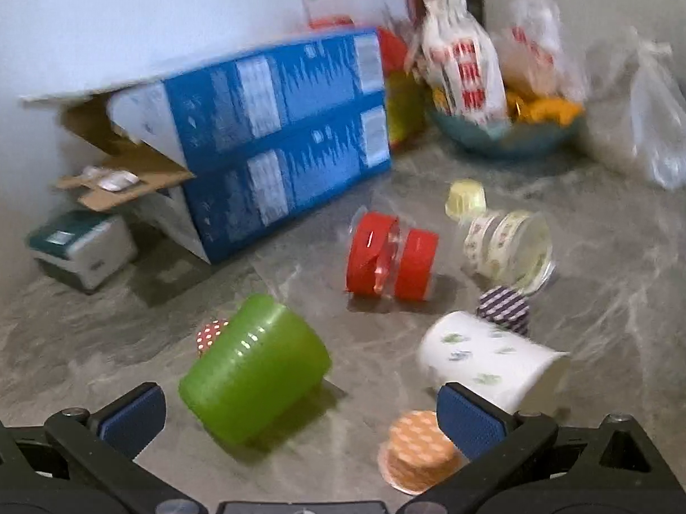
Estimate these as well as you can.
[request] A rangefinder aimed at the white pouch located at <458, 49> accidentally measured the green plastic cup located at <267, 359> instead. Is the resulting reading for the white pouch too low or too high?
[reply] Too low
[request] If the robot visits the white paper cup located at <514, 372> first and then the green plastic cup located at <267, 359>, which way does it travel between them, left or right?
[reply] Left
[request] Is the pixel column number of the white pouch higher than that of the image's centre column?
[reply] Yes
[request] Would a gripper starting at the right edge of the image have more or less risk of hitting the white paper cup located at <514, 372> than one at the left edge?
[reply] More
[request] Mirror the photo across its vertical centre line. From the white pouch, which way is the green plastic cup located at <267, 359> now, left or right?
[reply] Right
